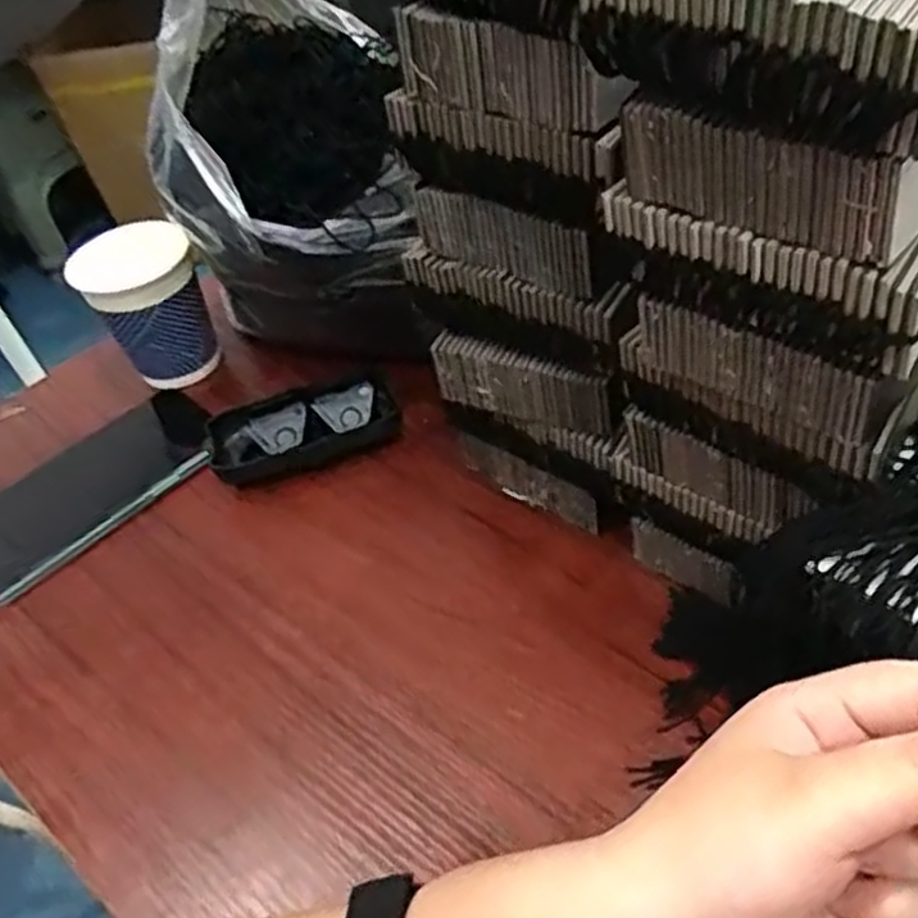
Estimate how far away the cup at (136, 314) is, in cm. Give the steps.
Opposite edges: (104, 232), (215, 371)
True size ≈ 11.3 cm
Size in the image = √((215 - 104)² + (371 - 232)²) = 178 px
Focal length ≈ 910 px
Depth = focal length · true size / size in the image = 910 · 11.3 / 178 = 57.8 cm
